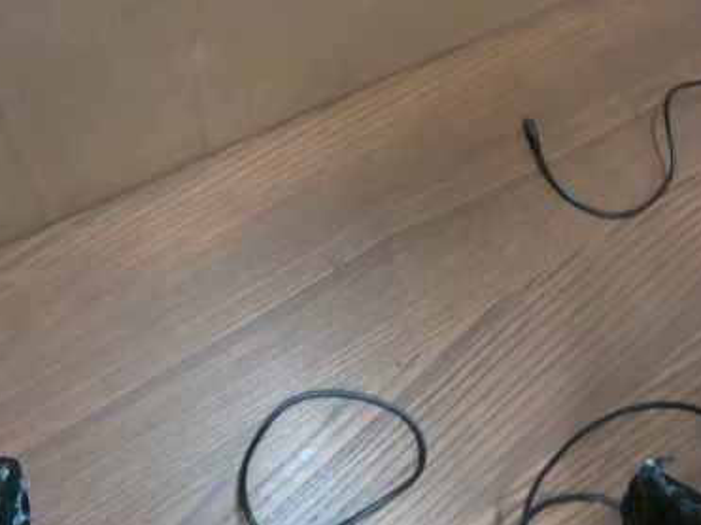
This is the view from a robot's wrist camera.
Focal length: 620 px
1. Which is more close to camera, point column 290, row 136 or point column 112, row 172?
point column 112, row 172
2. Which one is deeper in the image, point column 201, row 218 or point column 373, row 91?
point column 373, row 91
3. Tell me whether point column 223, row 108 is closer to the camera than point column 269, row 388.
No
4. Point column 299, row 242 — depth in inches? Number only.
20.9
